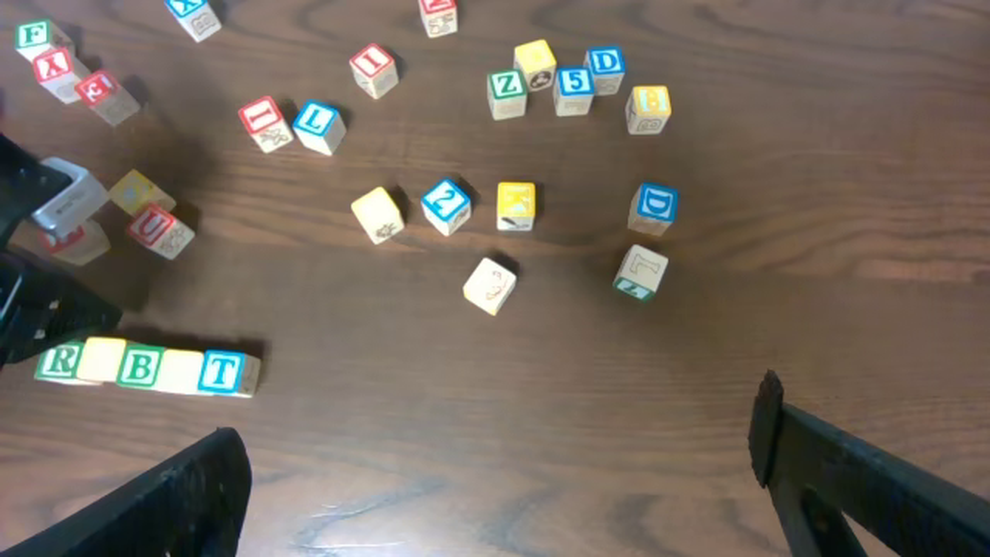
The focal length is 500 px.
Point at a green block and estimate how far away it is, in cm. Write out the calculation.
Location: (143, 356)
Edges: (134, 388), (145, 346)
Size in the image = √((145 - 134)² + (388 - 346)²) = 43 px
Actual size ≈ 3.1 cm
Depth = focal length · actual size / size in the image = 500 · 3.1 / 43 = 36.0 cm
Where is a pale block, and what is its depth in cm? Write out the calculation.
Location: (376, 211)
Edges: (366, 195), (392, 235)
Size in the image = √((392 - 366)² + (235 - 195)²) = 48 px
Actual size ≈ 3.9 cm
Depth = focal length · actual size / size in the image = 500 · 3.9 / 48 = 40.6 cm
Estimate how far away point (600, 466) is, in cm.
37.6
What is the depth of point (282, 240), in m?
0.428
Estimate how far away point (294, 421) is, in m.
0.384
